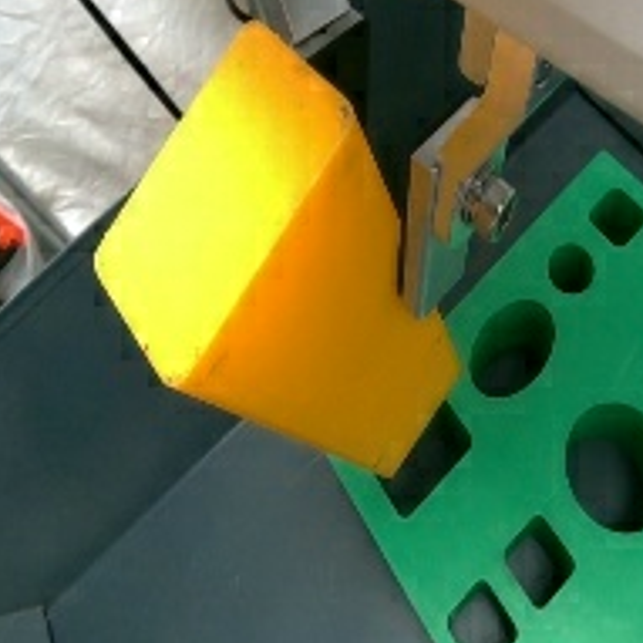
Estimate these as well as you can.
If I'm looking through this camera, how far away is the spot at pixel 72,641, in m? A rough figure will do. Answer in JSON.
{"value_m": 0.37}

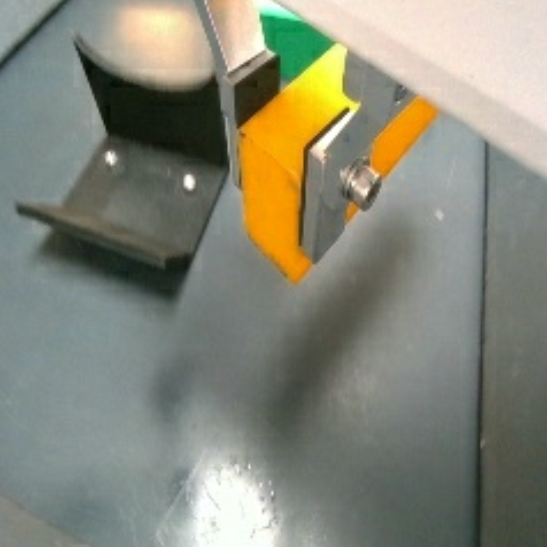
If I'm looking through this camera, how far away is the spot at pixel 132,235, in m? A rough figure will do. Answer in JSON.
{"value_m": 0.26}

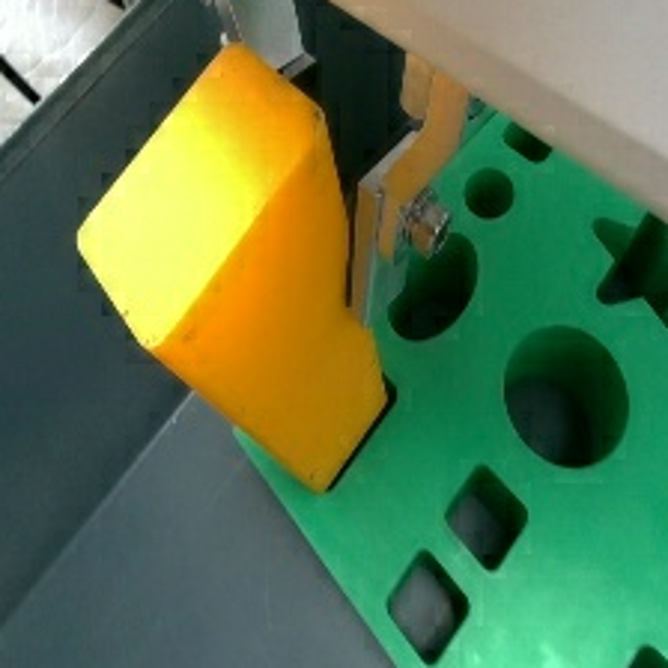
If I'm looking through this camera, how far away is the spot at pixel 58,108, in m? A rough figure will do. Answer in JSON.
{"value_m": 0.21}

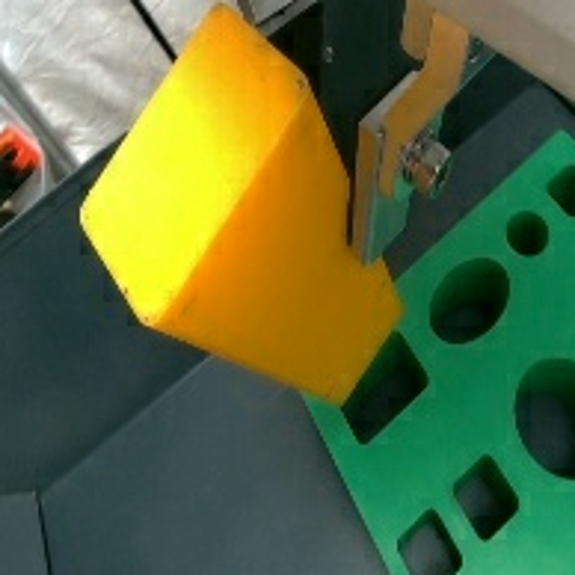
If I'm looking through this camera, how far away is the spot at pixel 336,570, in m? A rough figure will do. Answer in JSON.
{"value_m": 0.30}

